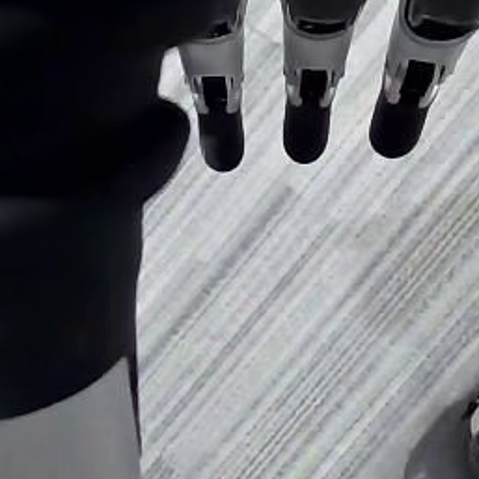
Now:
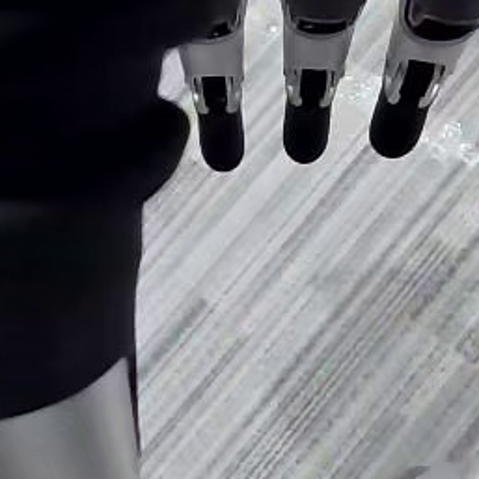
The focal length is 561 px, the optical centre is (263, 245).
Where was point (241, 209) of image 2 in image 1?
hidden
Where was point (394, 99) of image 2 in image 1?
on the gripper
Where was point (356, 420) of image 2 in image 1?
[454, 299]
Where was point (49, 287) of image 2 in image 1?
on the gripper
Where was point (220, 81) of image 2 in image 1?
on the gripper
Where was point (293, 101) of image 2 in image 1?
on the gripper
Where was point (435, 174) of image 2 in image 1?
out of view
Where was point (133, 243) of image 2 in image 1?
on the gripper
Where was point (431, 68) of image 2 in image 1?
on the gripper
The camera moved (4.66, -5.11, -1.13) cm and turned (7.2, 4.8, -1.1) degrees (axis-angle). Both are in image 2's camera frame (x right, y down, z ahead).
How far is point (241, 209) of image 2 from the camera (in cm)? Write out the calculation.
Same point in image 1: hidden, so can't triangulate
Estimated depth ≈ 68.6 cm
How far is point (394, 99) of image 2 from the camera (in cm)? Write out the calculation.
Same point in image 1: it moves with the camera, so can't triangulate
Estimated depth ≈ 15.5 cm
